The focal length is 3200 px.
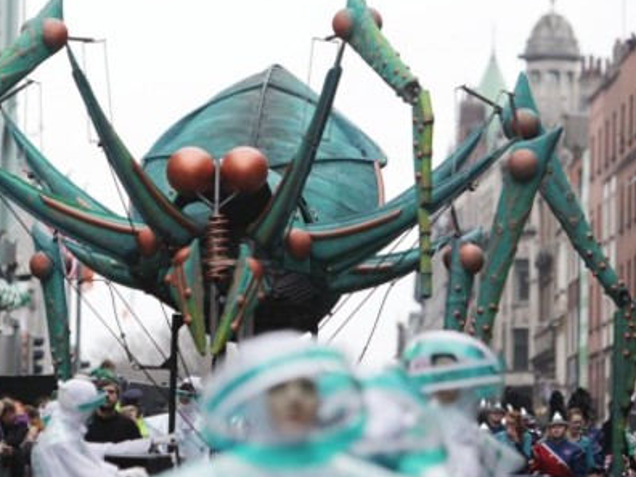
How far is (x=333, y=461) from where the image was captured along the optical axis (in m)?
9.82

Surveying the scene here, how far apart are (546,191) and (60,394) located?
8.75 m

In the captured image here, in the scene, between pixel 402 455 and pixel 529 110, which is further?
pixel 529 110

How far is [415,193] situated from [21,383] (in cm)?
988

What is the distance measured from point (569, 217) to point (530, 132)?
5.95 ft

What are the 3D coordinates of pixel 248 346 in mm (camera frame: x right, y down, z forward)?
(-217, 333, 9932)

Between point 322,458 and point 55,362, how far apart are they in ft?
64.7

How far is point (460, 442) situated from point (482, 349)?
16.3 inches

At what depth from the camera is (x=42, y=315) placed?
2945 inches

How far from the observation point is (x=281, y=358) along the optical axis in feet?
31.5

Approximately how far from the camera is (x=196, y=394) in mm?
25896

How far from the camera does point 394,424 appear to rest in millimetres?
11132

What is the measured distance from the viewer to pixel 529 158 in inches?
1007

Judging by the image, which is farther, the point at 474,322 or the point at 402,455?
the point at 474,322

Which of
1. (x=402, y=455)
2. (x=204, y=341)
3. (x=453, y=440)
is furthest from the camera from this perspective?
(x=204, y=341)

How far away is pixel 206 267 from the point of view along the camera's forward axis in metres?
25.1

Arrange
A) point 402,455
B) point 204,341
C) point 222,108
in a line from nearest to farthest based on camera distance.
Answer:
point 402,455 → point 204,341 → point 222,108

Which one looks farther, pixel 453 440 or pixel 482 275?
pixel 482 275

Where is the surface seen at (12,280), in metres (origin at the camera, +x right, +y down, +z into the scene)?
(-5.91, 0.81, 61.87)

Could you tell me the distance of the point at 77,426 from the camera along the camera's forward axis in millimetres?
19432

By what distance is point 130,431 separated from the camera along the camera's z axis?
2467 centimetres

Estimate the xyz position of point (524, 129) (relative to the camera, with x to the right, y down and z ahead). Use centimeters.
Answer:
(166, -88, 2583)

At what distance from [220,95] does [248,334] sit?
5.13 meters
